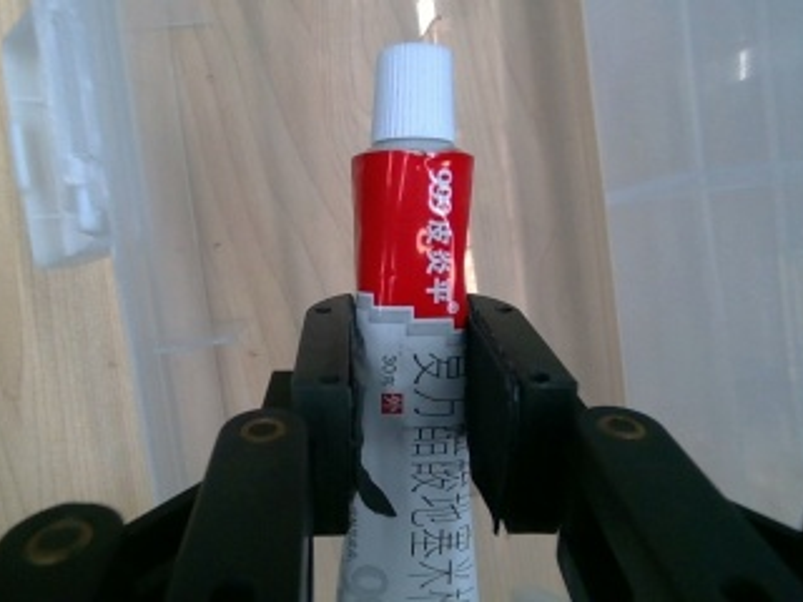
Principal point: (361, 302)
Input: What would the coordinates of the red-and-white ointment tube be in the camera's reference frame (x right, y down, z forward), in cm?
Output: (0.8, 4.3, 9.4)
